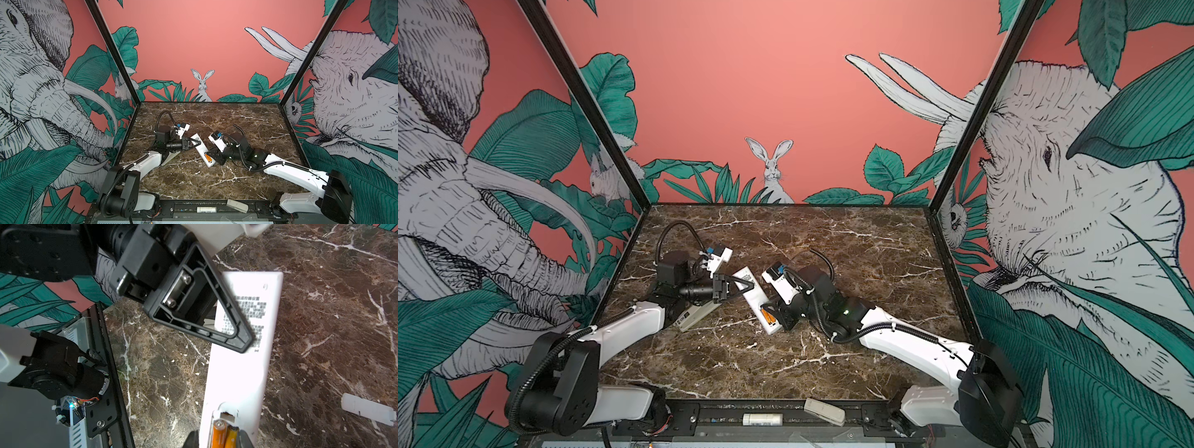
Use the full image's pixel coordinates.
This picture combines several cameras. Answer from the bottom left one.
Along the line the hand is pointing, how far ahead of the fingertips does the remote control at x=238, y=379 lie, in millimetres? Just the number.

37

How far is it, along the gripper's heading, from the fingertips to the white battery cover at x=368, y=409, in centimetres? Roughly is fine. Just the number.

10

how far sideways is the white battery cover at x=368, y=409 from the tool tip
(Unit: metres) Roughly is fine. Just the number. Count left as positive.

-0.23

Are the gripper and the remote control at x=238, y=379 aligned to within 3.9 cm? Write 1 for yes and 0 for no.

1

